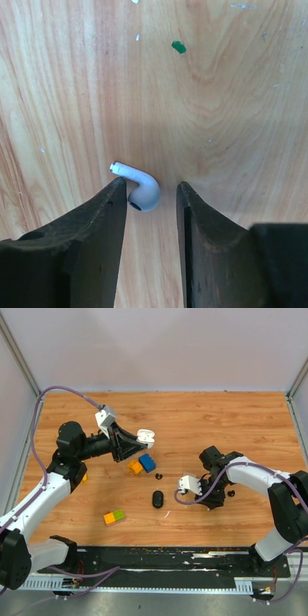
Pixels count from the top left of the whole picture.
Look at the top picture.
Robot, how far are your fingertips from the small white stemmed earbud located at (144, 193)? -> About 0.006 metres from the small white stemmed earbud located at (144, 193).
